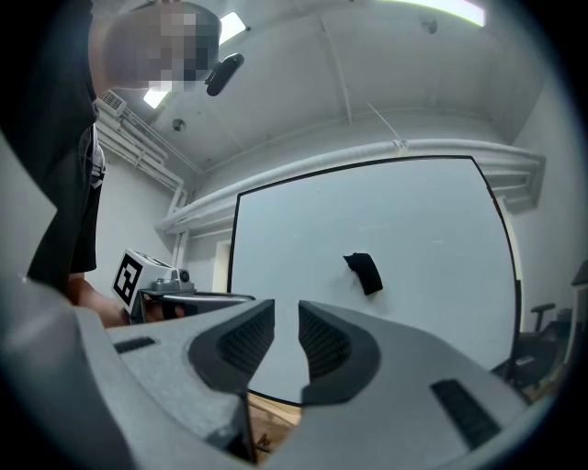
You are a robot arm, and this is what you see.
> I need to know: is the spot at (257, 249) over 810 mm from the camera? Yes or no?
No
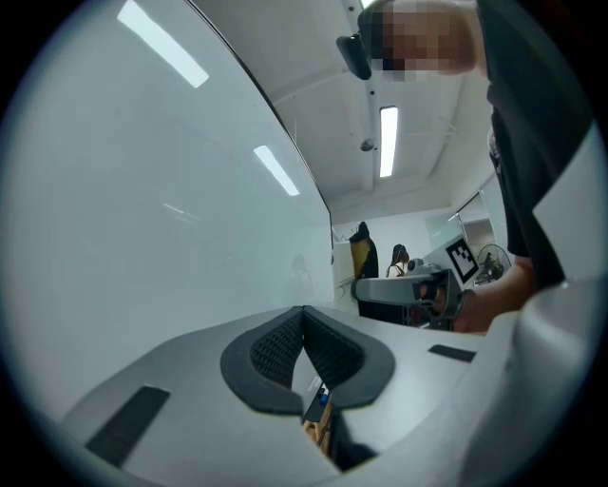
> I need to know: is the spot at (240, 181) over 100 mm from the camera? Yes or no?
Yes
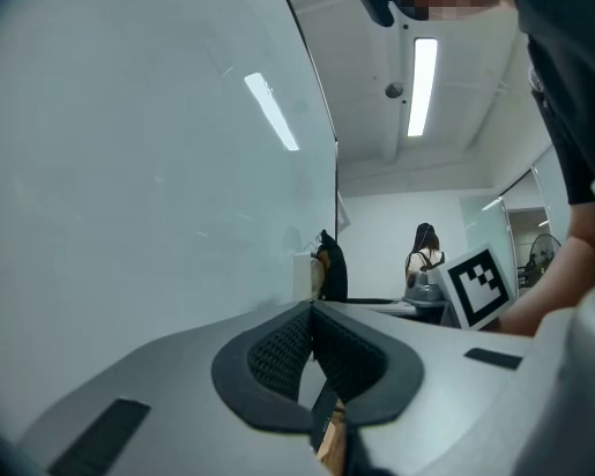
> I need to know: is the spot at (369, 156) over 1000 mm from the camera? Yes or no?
Yes
